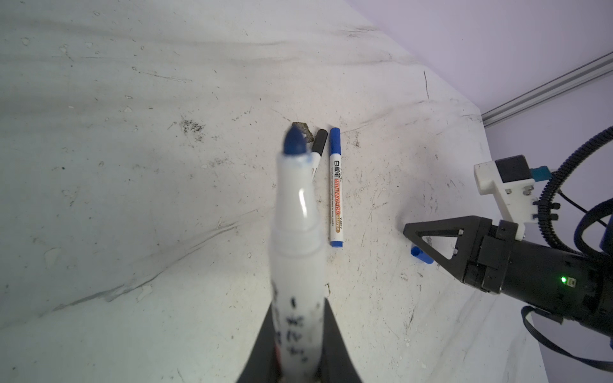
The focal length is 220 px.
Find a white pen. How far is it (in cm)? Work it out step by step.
Position in the image: (335, 132)
Opposite edges: (336, 127), (336, 247)
Span in the image = 247 − 127 = 120 px
Actual span ≈ 13.7 cm
Distance = focal length × actual span ÷ span in the image = 220 × 13.7 ÷ 120 = 25.1 cm
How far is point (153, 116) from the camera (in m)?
0.181
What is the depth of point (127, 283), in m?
0.147
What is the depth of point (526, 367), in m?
0.395
